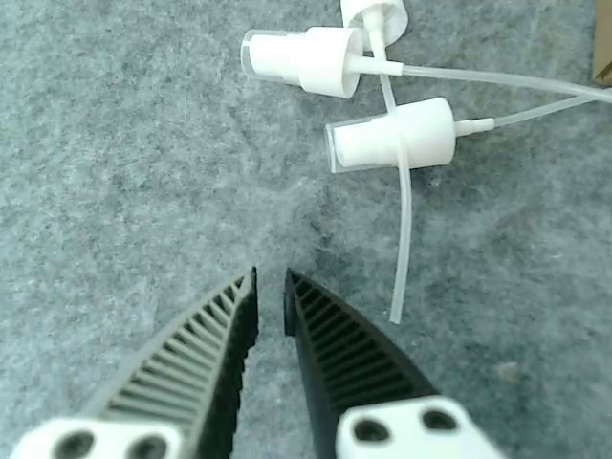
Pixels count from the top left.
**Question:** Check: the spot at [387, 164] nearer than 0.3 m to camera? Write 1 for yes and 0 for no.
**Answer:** 1

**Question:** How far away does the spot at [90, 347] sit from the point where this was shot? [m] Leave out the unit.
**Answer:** 0.160

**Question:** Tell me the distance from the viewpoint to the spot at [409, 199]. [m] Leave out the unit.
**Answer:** 0.155

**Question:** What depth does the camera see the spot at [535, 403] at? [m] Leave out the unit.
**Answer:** 0.144

